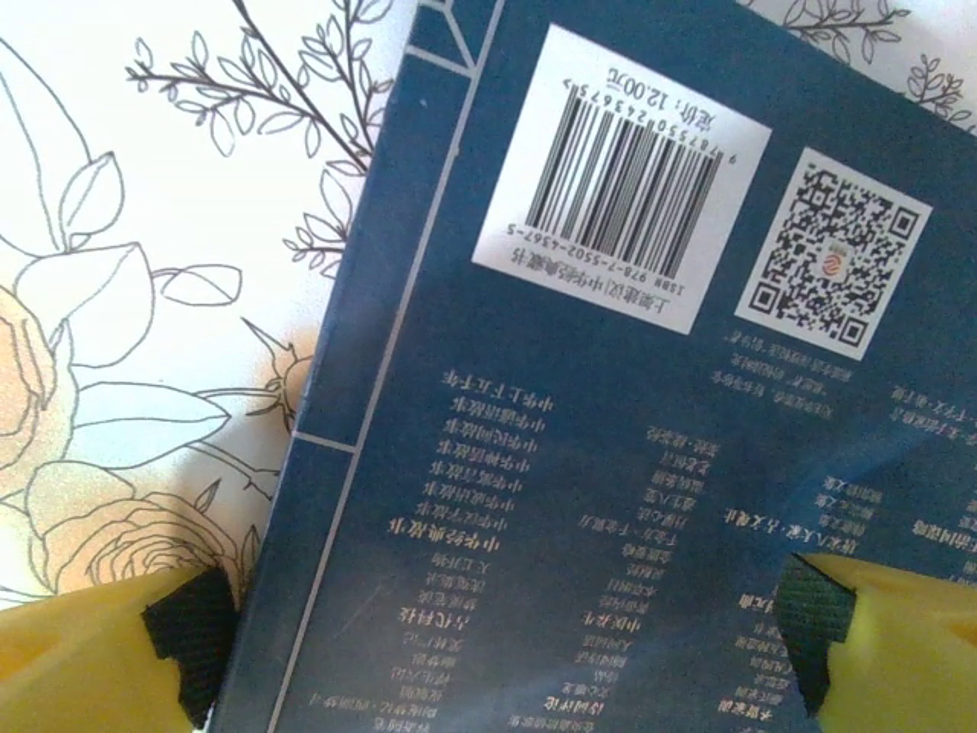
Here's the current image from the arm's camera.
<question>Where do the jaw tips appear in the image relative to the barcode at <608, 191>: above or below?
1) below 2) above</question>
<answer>1)</answer>
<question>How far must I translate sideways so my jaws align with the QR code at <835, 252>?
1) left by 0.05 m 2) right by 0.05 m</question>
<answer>2)</answer>
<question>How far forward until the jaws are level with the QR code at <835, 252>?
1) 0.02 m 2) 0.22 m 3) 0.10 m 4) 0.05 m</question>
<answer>1)</answer>
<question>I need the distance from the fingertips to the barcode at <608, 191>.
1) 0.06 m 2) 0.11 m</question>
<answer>1)</answer>
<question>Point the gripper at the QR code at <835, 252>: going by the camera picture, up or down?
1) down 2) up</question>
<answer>2)</answer>
